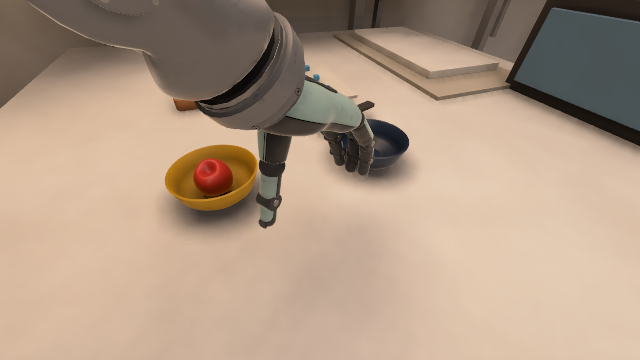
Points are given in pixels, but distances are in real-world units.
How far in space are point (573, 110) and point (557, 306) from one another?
21.48 inches

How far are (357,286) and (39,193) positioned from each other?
1.531 ft

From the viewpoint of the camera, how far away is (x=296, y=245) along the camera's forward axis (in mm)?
313

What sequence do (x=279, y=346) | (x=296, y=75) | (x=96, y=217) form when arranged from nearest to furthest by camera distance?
(x=296, y=75)
(x=279, y=346)
(x=96, y=217)

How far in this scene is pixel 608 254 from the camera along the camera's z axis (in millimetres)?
315

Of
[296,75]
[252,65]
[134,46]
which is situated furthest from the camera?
[296,75]

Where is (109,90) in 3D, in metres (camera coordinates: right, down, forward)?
(-0.524, -0.223, 0.631)

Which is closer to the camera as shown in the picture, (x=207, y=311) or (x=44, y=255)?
(x=207, y=311)

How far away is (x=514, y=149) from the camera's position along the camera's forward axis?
0.482m

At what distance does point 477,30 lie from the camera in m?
1.574

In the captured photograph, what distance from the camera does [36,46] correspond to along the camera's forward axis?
40.08 inches

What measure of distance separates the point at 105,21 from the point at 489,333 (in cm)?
34.3

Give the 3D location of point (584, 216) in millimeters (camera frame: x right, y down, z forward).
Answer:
(377, 52, 361)

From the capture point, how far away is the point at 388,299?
0.877 ft

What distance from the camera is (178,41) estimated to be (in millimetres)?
81

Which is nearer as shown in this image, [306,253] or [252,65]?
[252,65]

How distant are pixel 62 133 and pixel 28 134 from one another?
0.059 meters

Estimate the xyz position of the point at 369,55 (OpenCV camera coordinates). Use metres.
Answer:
(0.168, -0.422, 0.859)

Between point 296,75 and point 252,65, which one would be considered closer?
point 252,65

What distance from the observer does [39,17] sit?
38.26 inches

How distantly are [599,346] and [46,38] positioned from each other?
172.3 centimetres

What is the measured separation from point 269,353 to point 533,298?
28.0 cm

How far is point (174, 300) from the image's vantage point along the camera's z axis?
26.1cm
